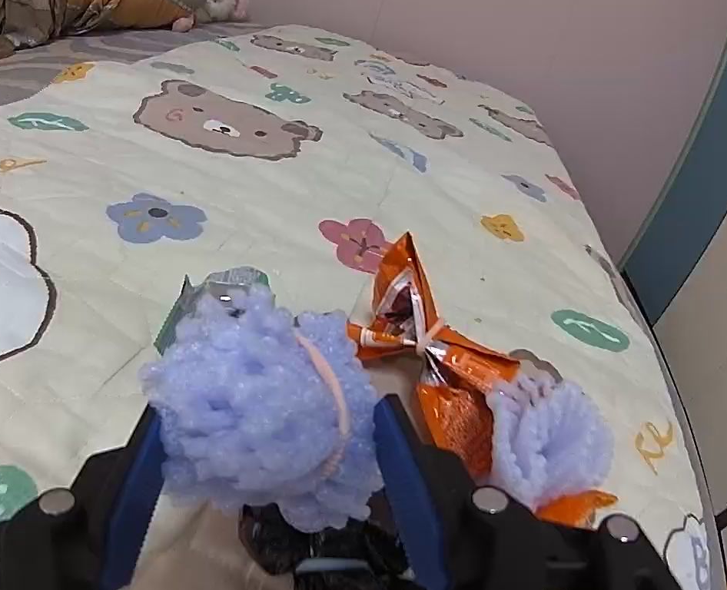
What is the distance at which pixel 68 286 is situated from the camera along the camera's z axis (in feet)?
0.830

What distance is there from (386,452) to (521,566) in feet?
0.168

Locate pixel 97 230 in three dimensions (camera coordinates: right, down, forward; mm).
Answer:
(-191, -48, 301)

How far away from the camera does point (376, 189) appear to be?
507mm

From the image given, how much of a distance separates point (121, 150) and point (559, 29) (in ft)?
4.859

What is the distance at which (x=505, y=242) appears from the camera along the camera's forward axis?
504mm

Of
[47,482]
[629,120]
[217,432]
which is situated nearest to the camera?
[217,432]

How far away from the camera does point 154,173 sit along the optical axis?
397mm

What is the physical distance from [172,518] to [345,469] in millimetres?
113

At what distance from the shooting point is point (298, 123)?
1.959ft

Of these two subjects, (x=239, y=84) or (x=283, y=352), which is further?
(x=239, y=84)

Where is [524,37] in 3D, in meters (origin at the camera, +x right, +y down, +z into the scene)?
(0.577, -0.842, 1.350)

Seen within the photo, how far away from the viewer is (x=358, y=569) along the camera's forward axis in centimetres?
16.5

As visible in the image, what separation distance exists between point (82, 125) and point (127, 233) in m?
0.239

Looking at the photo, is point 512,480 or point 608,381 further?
point 608,381

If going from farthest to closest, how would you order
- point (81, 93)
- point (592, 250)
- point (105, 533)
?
point (592, 250), point (81, 93), point (105, 533)

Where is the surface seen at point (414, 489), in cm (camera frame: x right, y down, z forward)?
(1.2, 3.9, 9.0)

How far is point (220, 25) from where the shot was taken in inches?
49.16

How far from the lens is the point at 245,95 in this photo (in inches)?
25.18

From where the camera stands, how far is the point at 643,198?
1569 mm

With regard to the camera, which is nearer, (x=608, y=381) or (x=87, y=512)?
(x=87, y=512)

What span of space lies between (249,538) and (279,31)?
1.407 metres

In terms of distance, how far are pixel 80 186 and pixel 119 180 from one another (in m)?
0.038
